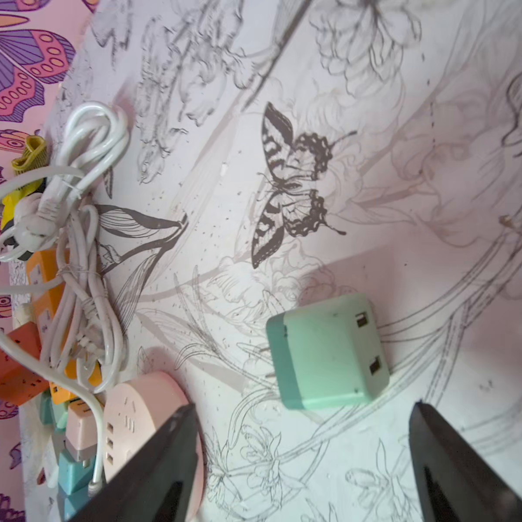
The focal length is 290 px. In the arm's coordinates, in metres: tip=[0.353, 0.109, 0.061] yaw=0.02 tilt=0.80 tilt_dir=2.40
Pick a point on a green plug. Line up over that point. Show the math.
Green plug: pixel (326, 353)
Going straight down, the gripper lands at: (340, 399)
Error right in the image ≈ -0.007 m
Error up in the image ≈ 0.015 m
Image right, in the arm's axes = (cos(yaw), sin(yaw)) = (cos(0.02), sin(0.02)) = (1.000, 0.020)
Image up, in the arm's axes = (-sin(yaw), cos(yaw)) = (-0.020, 1.000)
Move = error right * image right + error up * image up = -0.007 * (1.000, 0.020) + 0.015 * (-0.020, 1.000) = (-0.007, 0.015) m
Goal = tip + move = (0.353, 0.109) + (-0.007, 0.015) = (0.346, 0.124) m
Distance to move = sqrt((-0.007)^2 + 0.015^2) = 0.017 m
Lined up to begin with (within 0.02 m)? 0.017 < 0.02, so yes
